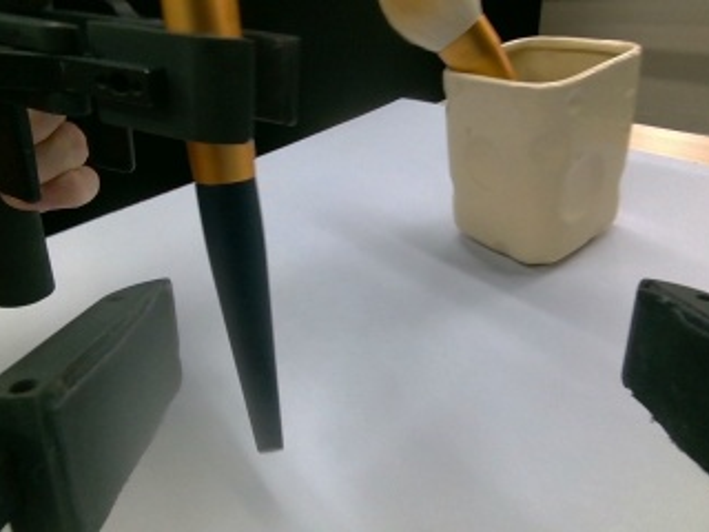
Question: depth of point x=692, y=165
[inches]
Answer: 13.7

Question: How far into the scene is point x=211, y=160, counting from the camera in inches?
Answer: 4.6

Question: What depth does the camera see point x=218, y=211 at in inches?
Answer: 4.9

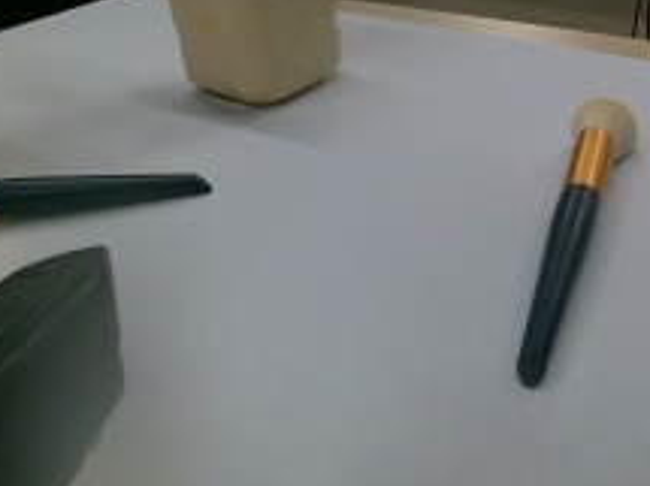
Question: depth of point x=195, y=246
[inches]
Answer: 11.1

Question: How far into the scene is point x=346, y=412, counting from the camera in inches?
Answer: 7.9

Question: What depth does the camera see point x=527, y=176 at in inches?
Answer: 11.9

